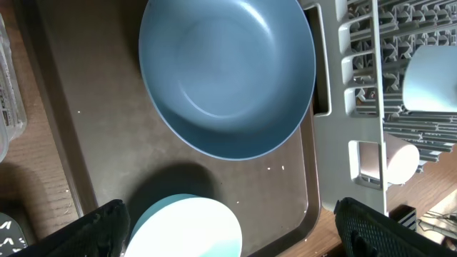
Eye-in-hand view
Question: What is the remaining forward travel for the fingers to reach the brown tray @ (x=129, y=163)? Roughly is fine.
Answer: It's 12 centimeters.

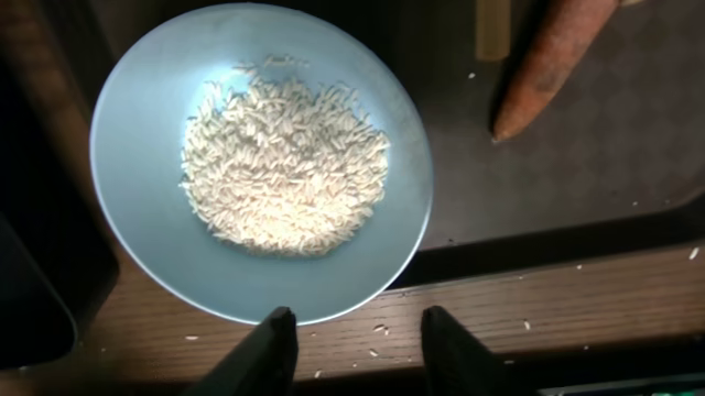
Question: What is the remaining forward travel for the fingers to reach the light-blue bowl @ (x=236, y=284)? Roughly is fine.
Answer: It's 5 centimeters.

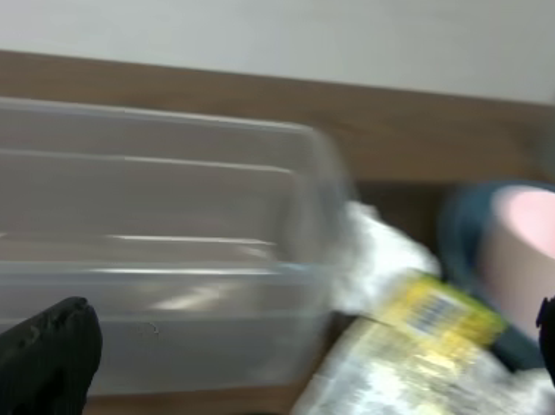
Question: What is the remaining forward travel for the fingers to reach the pinkish-white cup? Roughly is fine.
Answer: It's 14 centimeters.

